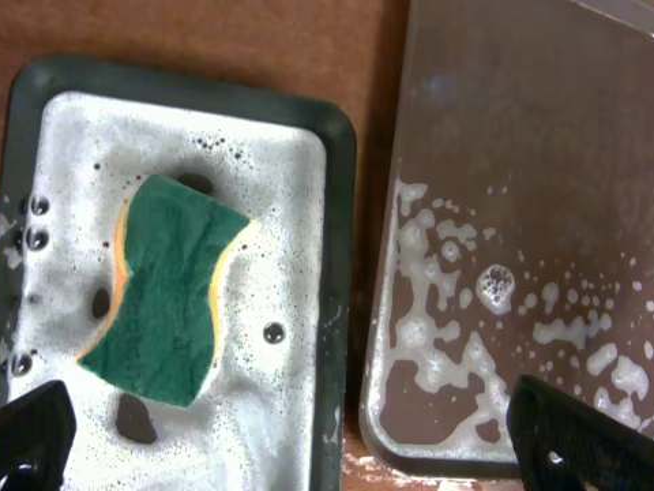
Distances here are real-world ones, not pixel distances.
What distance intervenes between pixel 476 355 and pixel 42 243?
29.8 cm

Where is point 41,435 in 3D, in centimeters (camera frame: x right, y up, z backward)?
(-5.5, -3.6, -8.0)

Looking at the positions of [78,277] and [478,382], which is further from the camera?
[478,382]

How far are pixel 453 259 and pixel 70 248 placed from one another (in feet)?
0.844

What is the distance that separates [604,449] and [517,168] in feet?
1.078

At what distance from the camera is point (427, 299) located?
324mm

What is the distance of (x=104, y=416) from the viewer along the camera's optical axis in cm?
23.8

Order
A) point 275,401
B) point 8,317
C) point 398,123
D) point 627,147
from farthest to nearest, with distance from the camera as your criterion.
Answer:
point 627,147, point 398,123, point 275,401, point 8,317

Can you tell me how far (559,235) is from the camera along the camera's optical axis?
374 mm

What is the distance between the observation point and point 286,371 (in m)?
0.276

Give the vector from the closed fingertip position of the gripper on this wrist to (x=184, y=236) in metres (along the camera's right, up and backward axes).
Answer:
(-0.069, 0.039, -0.141)

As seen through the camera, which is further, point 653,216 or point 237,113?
point 653,216

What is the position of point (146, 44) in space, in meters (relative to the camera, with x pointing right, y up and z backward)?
(-0.116, 0.129, -0.274)

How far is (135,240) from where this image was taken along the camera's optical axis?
22.7cm

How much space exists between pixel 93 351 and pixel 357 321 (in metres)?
0.165

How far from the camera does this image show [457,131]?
350mm

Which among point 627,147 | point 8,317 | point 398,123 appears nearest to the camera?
point 8,317

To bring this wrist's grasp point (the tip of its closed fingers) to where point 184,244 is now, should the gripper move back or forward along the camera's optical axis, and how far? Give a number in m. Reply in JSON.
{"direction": "forward", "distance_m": 0.140}

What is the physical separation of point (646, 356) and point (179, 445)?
384 mm

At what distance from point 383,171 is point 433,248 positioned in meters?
0.068

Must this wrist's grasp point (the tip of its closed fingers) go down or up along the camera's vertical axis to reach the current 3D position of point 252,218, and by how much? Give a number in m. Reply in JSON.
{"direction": "up", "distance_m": 0.051}

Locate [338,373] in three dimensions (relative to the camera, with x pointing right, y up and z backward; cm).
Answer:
(0.7, -8.1, -28.3)

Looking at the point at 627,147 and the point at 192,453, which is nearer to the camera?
the point at 192,453

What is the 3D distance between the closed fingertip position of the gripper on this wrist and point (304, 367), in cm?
19.0

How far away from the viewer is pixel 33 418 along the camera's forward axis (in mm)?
77

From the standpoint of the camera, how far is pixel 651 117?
0.429m

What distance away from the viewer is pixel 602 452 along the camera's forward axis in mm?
71
